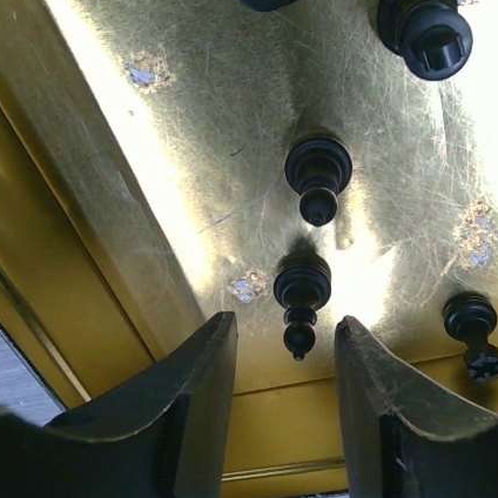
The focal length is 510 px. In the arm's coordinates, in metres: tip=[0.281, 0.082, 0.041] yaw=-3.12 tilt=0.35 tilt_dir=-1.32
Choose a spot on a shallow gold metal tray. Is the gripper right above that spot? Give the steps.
Shallow gold metal tray: pixel (75, 109)
Where the gripper would land: (284, 307)
Offset right in the image ~ -0.061 m
Offset up in the image ~ 0.055 m
Image right, in the arm's axes = (cos(yaw), sin(yaw)) = (cos(-3.12), sin(-3.12)) = (-1.000, -0.022)
Image up, in the arm's axes = (-sin(yaw), cos(yaw)) = (0.022, -1.000)
Move = offset right * image right + offset up * image up = -0.061 * (-1.000, -0.022) + 0.055 * (0.022, -1.000) = (0.062, -0.054) m
Goal = tip + move = (0.281, 0.082) + (0.062, -0.054) = (0.343, 0.028) m
Length of the move = sqrt(0.062**2 + (-0.054)**2) = 0.082 m
Lined up (within 0.02 m)? 0.082 >= 0.02, so no
